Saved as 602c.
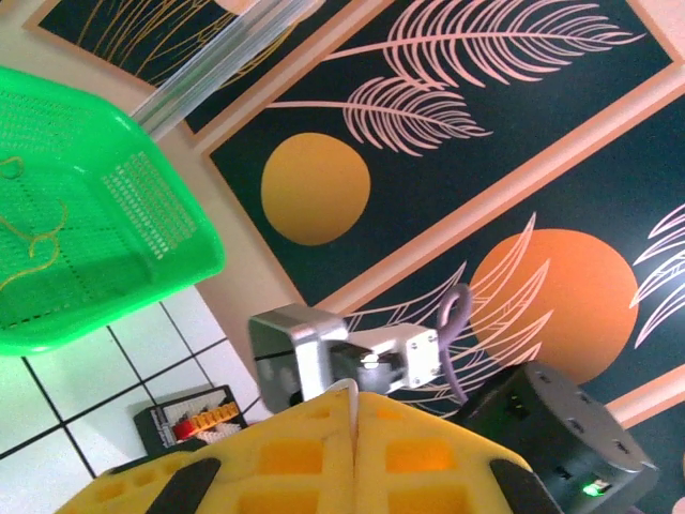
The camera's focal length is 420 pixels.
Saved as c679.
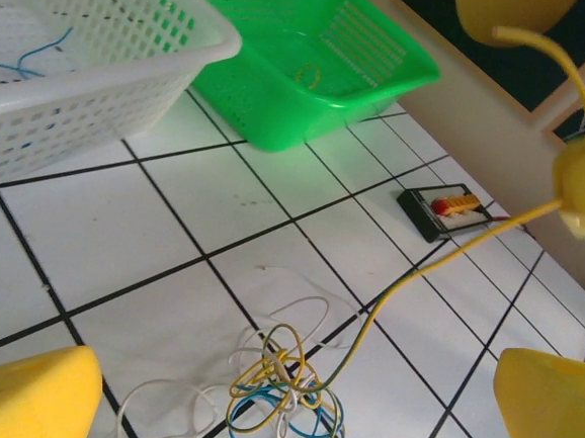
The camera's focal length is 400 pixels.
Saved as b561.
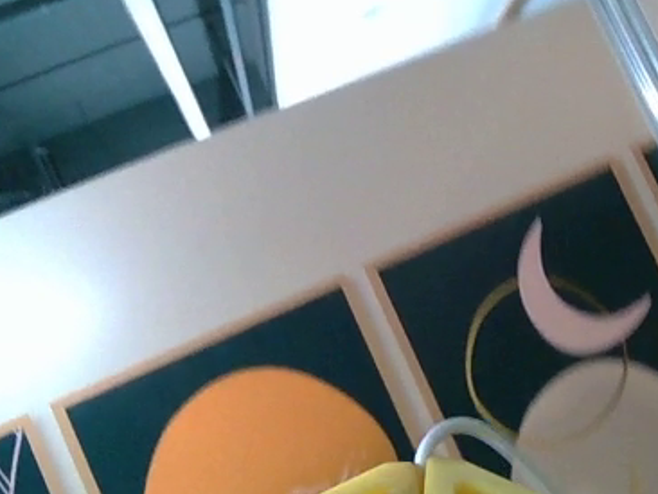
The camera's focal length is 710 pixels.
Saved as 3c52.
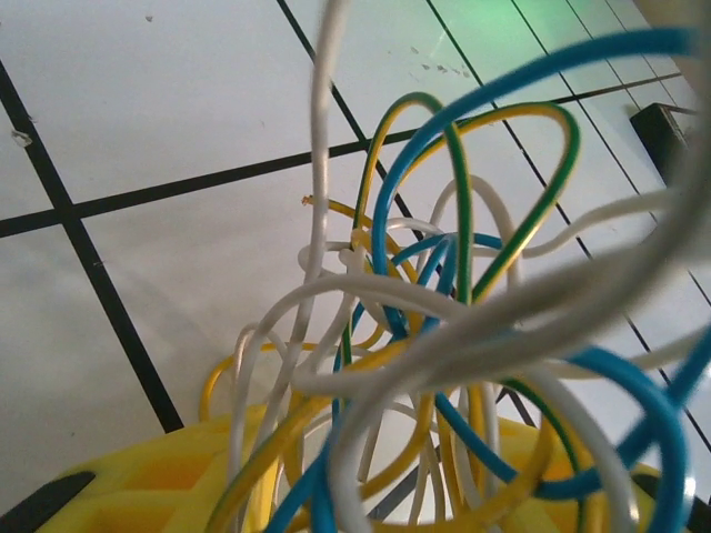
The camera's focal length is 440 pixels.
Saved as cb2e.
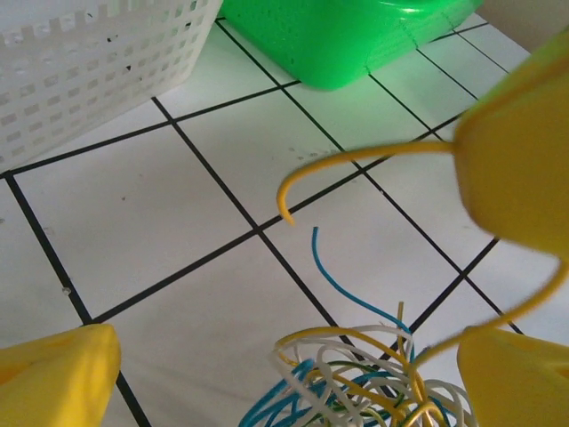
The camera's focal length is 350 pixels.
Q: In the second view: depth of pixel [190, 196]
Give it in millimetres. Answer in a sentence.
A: I'd say 324 mm.
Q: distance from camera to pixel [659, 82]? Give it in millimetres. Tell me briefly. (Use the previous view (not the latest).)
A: Maybe 407 mm.
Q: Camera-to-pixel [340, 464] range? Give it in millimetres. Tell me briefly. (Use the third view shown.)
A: Depth: 755 mm.
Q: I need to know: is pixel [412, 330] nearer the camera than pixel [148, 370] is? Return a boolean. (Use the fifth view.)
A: False
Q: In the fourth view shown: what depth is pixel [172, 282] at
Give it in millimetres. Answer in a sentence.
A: I'd estimate 107 mm.
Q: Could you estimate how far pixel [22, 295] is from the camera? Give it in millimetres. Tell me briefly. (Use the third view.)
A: About 754 mm.
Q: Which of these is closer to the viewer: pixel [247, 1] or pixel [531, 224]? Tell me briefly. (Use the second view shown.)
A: Should be pixel [247, 1].
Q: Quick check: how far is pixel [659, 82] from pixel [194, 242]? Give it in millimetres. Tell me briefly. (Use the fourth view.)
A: 470 mm or so.
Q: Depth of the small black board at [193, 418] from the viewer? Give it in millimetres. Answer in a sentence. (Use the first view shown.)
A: I'd say 448 mm.
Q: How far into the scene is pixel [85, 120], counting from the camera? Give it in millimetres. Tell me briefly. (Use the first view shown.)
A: About 512 mm from the camera.
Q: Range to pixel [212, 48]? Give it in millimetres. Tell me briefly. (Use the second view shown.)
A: Maybe 275 mm.
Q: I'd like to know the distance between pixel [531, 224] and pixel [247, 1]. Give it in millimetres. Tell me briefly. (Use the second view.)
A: Straight line: 548 mm.
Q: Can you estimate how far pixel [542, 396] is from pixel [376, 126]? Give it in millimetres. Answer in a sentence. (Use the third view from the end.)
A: It comes to 354 mm.
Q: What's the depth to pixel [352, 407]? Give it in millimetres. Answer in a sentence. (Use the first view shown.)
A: It's about 81 mm away.
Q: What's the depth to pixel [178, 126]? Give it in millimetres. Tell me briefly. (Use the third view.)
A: About 4878 mm from the camera.
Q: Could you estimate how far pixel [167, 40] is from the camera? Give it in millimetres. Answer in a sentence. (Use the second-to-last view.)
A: I'd estimate 134 mm.
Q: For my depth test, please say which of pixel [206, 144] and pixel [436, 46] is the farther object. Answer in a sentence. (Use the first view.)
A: Pixel [206, 144] lies farther out.
